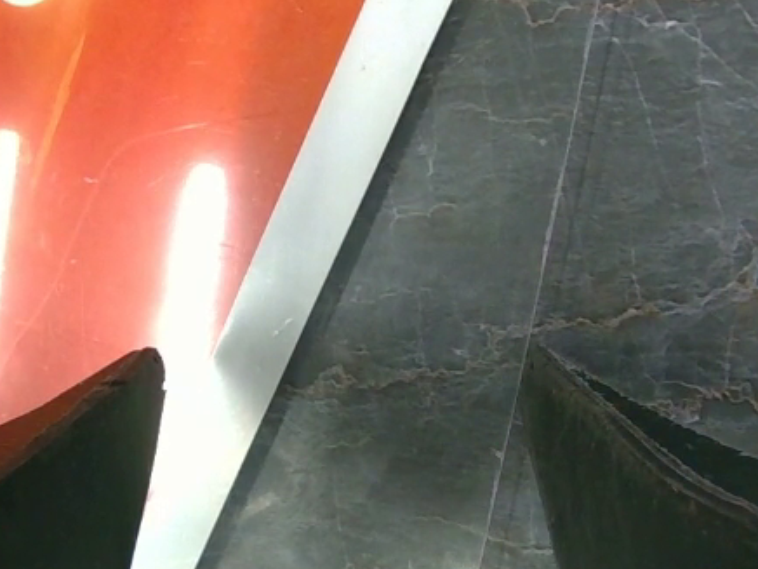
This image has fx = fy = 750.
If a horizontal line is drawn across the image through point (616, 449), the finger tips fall above it.
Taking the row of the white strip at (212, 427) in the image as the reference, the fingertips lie above it.
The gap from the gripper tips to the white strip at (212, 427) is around 3.9 centimetres.
